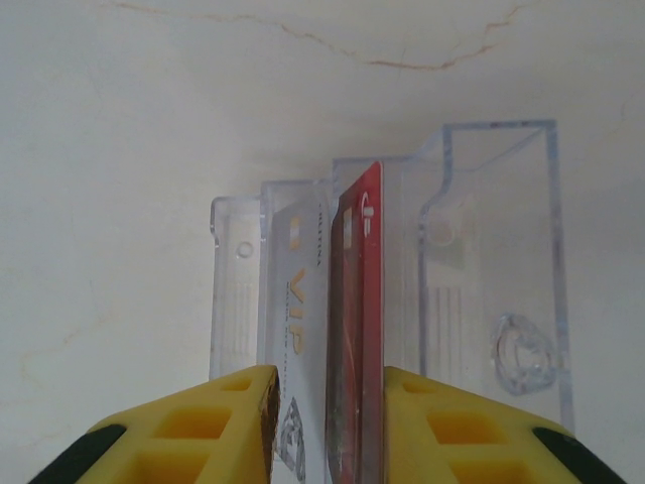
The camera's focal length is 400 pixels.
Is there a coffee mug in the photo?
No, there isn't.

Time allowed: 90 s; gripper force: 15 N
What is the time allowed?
The time allowed is 90 s.

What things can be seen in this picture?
Clear plastic holder, cards, yellow gripper fingers, pale veined surface

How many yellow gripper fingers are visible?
Two

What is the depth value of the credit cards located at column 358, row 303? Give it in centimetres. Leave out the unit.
9.3

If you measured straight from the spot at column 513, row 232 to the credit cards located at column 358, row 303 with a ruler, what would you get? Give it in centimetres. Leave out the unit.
11.6

